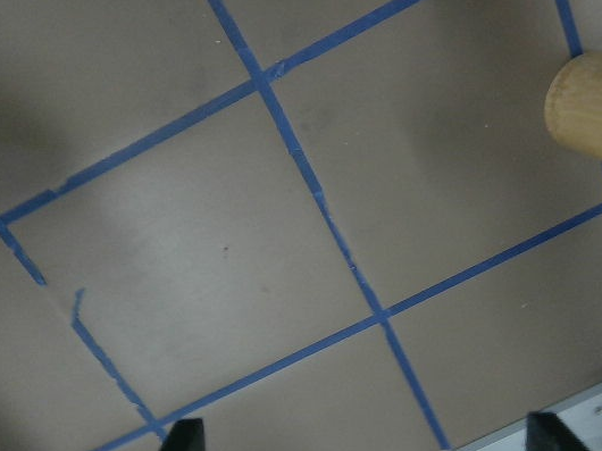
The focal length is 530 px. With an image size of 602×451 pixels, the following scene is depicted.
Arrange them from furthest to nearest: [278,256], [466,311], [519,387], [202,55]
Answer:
1. [519,387]
2. [466,311]
3. [278,256]
4. [202,55]

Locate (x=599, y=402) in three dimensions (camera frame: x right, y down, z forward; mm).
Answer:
(314, 187, 535)

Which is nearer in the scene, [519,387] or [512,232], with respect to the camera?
[512,232]

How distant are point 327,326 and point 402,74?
0.776 ft

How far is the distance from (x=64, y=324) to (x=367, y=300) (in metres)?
0.274

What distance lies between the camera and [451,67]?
42.0cm

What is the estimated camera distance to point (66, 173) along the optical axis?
1.418 feet

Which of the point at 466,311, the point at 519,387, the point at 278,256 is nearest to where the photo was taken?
the point at 278,256

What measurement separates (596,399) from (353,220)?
13.04 inches

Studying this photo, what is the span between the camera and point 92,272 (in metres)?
0.463

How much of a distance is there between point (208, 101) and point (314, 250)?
0.154 meters

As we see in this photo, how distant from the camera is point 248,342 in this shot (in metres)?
0.496

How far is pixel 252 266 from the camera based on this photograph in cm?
47.0

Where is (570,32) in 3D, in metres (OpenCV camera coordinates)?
(0.218, -0.156, 0.416)

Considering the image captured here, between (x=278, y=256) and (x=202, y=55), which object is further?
(x=278, y=256)

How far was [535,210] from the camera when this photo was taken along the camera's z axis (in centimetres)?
46.6

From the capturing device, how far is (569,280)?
0.493m

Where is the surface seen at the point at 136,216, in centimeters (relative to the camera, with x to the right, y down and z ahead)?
(-13.7, -0.8, 44.8)

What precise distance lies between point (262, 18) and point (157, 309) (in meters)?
0.264

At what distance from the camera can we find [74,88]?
41.0cm

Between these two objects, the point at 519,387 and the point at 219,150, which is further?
the point at 519,387

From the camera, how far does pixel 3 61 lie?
1.316 feet

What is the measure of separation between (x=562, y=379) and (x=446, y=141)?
29.2cm
